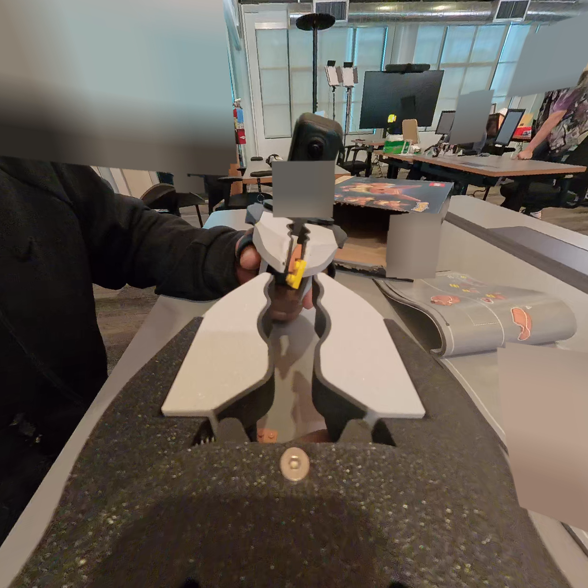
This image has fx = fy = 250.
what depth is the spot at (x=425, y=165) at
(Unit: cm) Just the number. 269.7
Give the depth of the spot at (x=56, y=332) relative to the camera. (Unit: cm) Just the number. 21.2
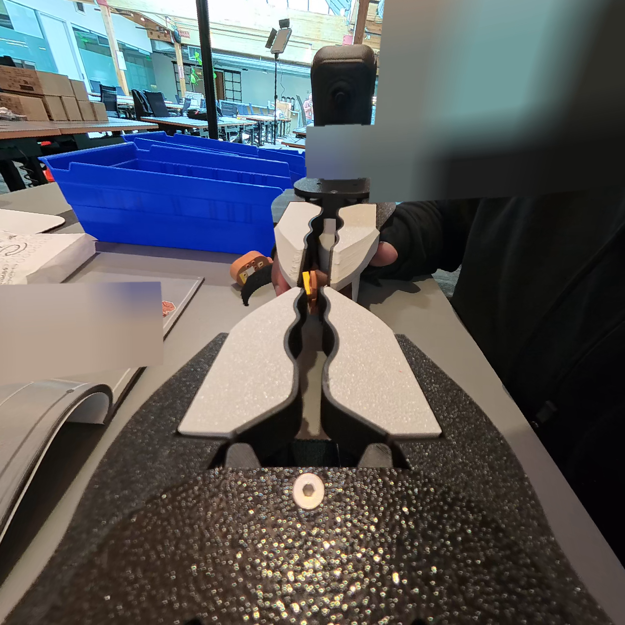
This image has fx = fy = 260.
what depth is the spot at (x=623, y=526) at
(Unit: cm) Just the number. 15.7
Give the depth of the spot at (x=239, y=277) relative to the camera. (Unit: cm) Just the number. 31.2
